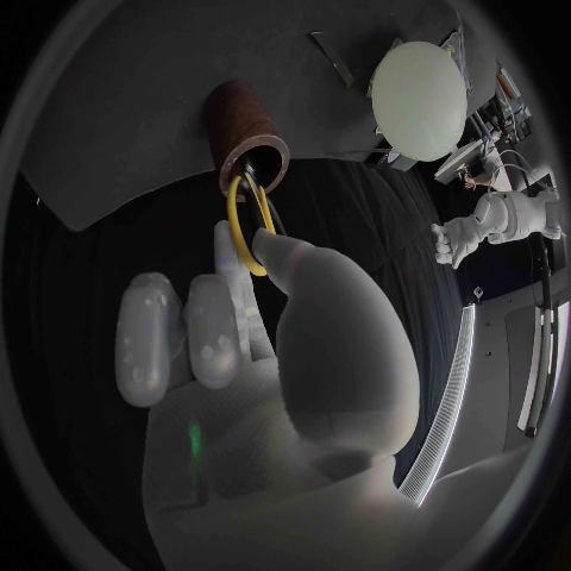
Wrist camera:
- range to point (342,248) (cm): 74.8
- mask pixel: Not in view.
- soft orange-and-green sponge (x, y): No soft orange-and-green sponge in this image.
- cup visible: Yes.
